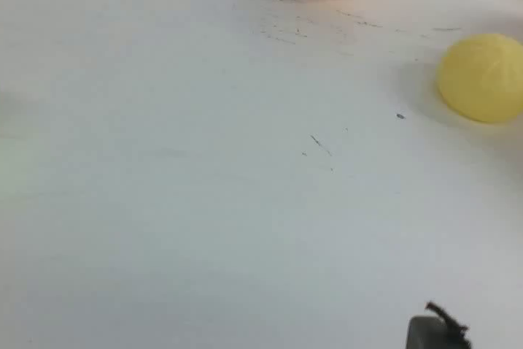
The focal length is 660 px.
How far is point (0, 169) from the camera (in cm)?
25.0
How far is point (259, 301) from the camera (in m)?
0.24
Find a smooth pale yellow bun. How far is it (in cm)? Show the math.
Pixel: (486, 73)
Edges: (487, 34), (487, 122)
Span in pixels = 122 − 34 = 88 px
Real span ≈ 4.7 cm
Distance = focal length × real span / span in pixels = 660 × 4.7 / 88 = 35.2 cm
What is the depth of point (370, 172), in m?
0.31
